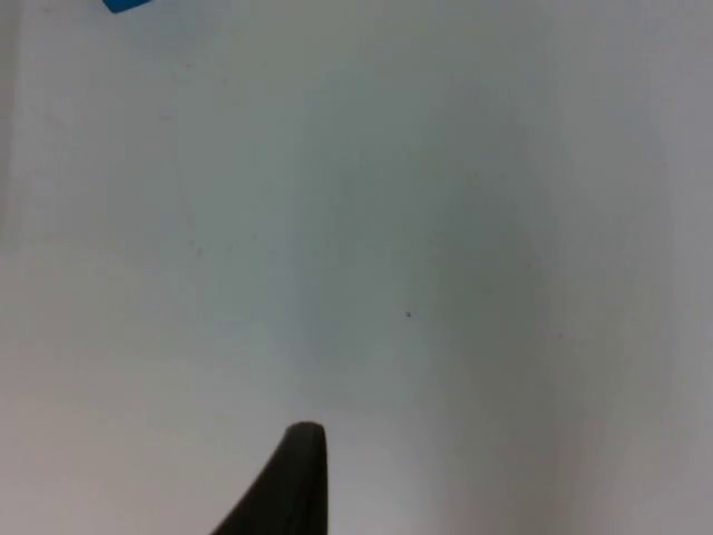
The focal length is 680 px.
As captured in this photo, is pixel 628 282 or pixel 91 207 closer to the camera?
pixel 628 282

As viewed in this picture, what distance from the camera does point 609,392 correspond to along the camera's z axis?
32.1cm

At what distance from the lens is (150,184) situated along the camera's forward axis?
36.2 centimetres

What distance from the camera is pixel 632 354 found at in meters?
0.323

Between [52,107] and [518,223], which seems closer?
[518,223]

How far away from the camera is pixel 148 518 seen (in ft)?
1.080

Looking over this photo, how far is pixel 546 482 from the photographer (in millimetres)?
316

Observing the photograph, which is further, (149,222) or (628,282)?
(149,222)

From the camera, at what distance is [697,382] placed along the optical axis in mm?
318

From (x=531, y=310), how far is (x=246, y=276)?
143 mm

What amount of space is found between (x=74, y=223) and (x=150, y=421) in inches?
4.47

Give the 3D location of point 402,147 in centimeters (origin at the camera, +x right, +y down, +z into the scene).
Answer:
(2.5, -7.2, 35.3)

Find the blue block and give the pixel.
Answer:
(126,6)

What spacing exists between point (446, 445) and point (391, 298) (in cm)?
7.6

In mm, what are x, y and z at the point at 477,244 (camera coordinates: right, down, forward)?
(61, -21, 340)

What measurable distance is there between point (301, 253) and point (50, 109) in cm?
16.3

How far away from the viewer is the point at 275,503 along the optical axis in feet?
0.295

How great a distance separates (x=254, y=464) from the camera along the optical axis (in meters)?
0.330
